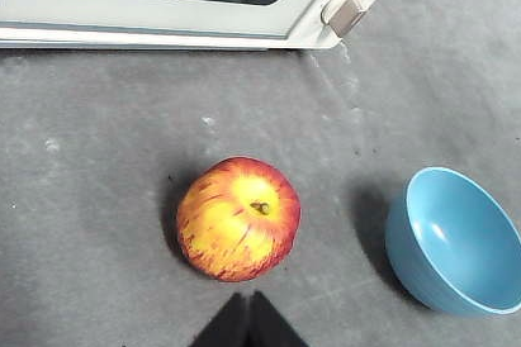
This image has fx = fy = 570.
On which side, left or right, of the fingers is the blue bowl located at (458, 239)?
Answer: right
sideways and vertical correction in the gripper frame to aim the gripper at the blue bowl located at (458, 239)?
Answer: 176 mm right, 157 mm down
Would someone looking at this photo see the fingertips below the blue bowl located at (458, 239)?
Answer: yes
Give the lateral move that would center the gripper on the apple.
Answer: 8 mm left
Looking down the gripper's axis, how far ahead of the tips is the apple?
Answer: 194 mm
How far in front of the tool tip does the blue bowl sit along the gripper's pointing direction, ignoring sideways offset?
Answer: 332 mm
